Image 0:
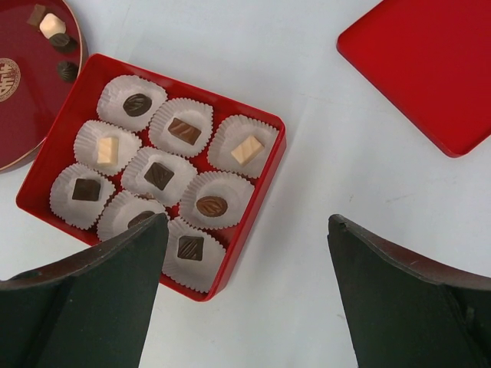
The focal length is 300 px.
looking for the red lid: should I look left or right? Left
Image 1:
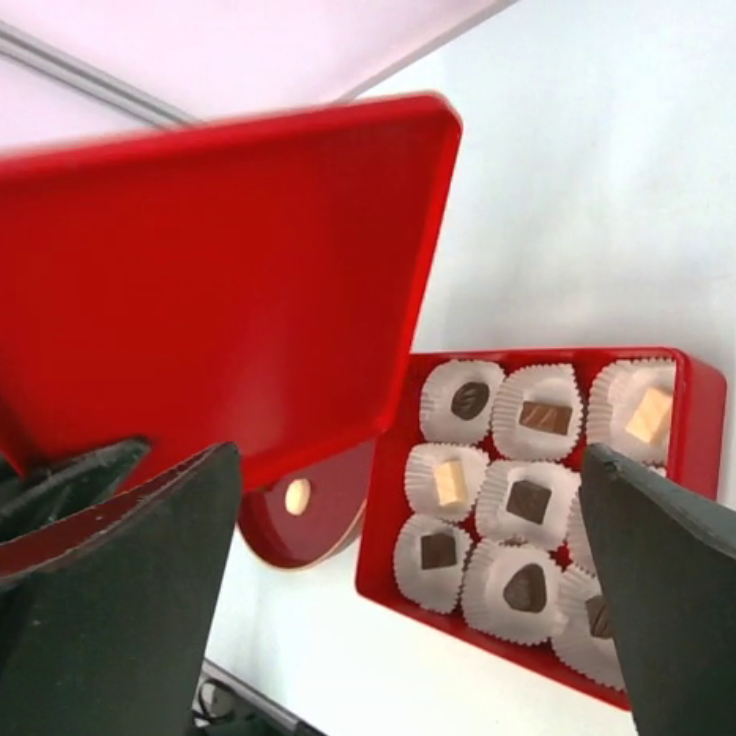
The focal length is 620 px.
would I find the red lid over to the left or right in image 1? Left
